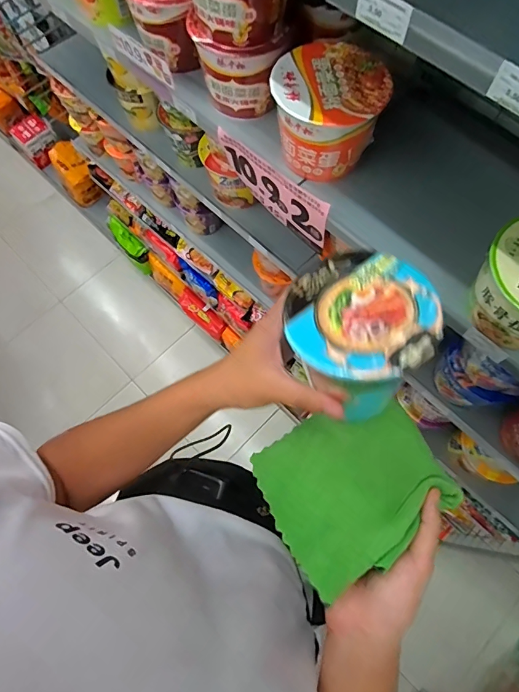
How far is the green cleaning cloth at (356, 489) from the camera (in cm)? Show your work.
Edges: (282, 540), (426, 443)
Actual span ≈ 15.6 cm
Apparent span = √((426 - 282)² + (540 - 443)²) = 174 px
Focal length ≈ 420 px
Depth = focal length · actual span / apparent span = 420 · 15.6 / 174 = 37.7 cm
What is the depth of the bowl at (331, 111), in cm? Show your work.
Edges: (326, 39), (326, 183)
Actual span ≈ 19.3 cm
Apparent span = 183 - 39 = 144 px
Depth = focal length · actual span / apparent span = 420 · 19.3 / 144 = 56.3 cm
